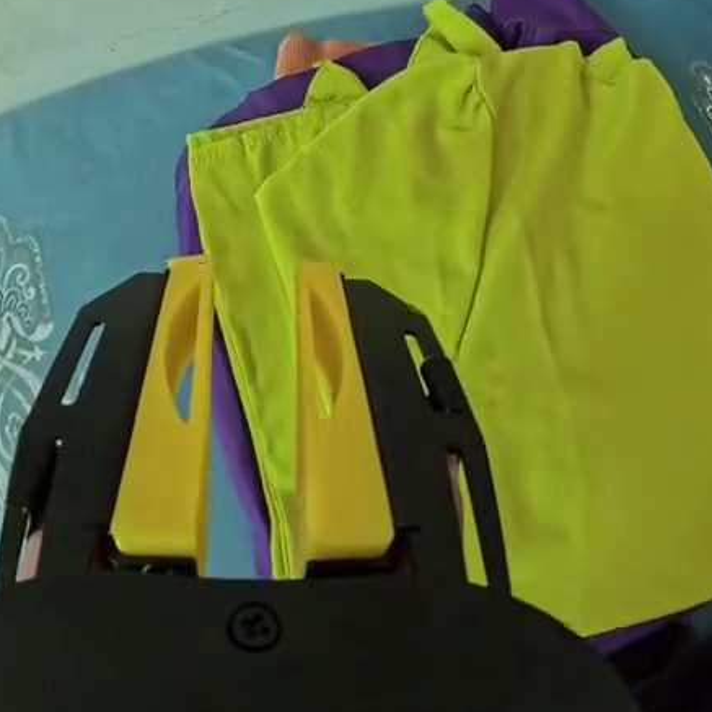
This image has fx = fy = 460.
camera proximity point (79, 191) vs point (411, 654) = point (411, 654)
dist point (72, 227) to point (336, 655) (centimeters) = 35.7
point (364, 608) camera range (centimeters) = 5.4
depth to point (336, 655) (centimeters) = 4.9
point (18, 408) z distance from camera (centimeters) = 28.1
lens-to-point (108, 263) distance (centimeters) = 29.8
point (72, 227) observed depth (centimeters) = 29.8
